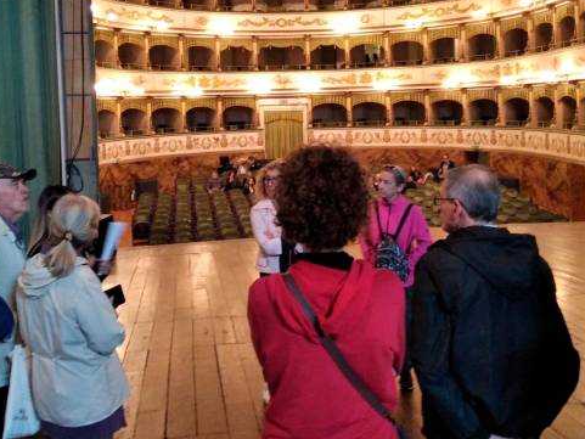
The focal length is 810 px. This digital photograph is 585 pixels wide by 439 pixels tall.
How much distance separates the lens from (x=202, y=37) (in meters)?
30.5

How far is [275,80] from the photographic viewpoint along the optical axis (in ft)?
105

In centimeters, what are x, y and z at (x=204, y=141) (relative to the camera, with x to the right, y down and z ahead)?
(-334, -297, 3076)

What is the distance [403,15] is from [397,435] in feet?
97.7

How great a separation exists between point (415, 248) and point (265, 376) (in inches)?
103

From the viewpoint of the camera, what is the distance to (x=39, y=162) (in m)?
5.81

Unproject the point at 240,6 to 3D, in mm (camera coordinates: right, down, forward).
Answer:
(-2079, -8456, 32074)

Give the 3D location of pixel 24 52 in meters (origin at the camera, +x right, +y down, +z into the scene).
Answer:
(-1.90, -1.18, 5.70)

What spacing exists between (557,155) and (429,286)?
21574mm

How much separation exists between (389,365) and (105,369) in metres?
1.31

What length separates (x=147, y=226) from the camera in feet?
54.7

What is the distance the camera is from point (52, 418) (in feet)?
9.86

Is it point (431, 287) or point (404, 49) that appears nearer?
point (431, 287)

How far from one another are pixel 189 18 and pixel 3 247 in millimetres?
27561

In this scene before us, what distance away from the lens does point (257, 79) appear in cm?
3173

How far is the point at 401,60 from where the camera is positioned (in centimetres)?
3292

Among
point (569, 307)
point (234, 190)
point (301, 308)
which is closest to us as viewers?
point (301, 308)

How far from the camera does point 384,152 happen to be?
3142 cm

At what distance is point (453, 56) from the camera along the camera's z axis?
31.2 metres

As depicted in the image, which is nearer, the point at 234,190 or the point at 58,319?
the point at 58,319

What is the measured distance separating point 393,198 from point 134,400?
6.80 ft

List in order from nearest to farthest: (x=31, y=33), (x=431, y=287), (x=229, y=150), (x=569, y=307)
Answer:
(x=431, y=287)
(x=31, y=33)
(x=569, y=307)
(x=229, y=150)

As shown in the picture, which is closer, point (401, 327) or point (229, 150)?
point (401, 327)
